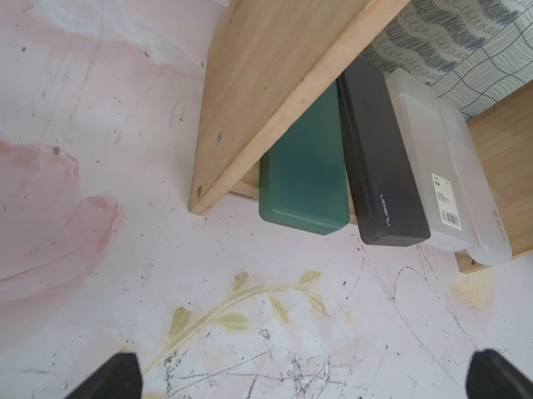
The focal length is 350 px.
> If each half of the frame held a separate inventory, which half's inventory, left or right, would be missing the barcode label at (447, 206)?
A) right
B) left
B
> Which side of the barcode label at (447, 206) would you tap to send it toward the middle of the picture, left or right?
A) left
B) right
B
